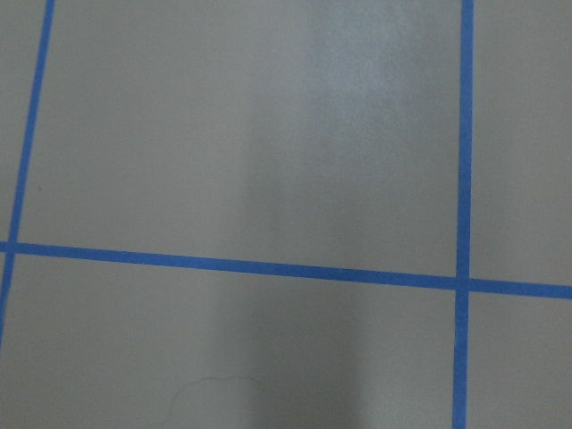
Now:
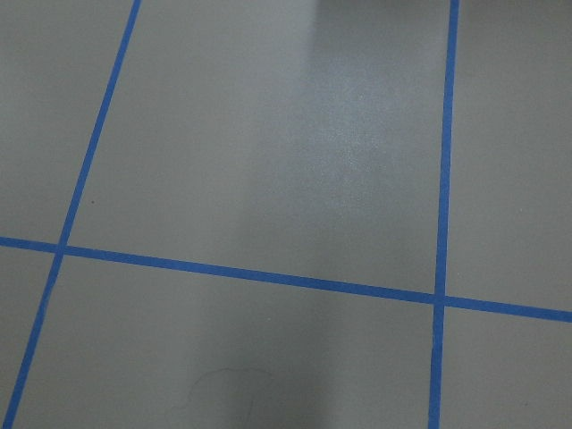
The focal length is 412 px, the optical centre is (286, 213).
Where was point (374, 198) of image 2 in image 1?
[375, 158]
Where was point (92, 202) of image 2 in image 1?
[39, 190]
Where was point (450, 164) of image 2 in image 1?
[473, 103]
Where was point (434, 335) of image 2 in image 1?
[456, 328]
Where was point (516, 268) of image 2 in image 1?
[563, 237]
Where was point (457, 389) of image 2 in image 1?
[486, 393]
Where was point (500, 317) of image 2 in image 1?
[542, 302]
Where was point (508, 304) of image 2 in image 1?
[553, 284]
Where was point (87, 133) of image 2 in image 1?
[24, 106]
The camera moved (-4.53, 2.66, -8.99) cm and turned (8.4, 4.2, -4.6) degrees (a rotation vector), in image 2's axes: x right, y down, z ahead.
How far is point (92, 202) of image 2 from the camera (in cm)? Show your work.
In image 1: (39, 190)
Lens distortion: small
Without the rotation = (39, 190) rotated by (-8.4, -4.2, 4.6) degrees = (-3, 229)
Disparity in x = -3 - 92 = -95 px
Pixels from centre = -3 - 286 = -289 px
Depth = (focal length * move right - pixels from centre * move ahead) / disparity = (412 * (-4.53) - (-289) * (-8.99)) / (-95) = (-1866.36 - 2598.11) / (-95) = -4464.47 / (-95) = 47.0 cm
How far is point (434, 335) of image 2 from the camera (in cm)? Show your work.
In image 1: (456, 328)
Lens distortion: small
Without the rotation = (456, 328) rotated by (-8.4, -4.2, 4.6) degrees = (418, 405)
Disparity in y = 405 - 335 = 70 px
Pixels from centre = 405 - 213 = 192 px
Depth = (focal length * move down - pixels from centre * move ahead) / disparity = (412 * 2.66 - 192 * (-8.99)) / 70 = (1095.92 - (-1726.08)) / 70 = 2822 / 70 = 40.3 cm
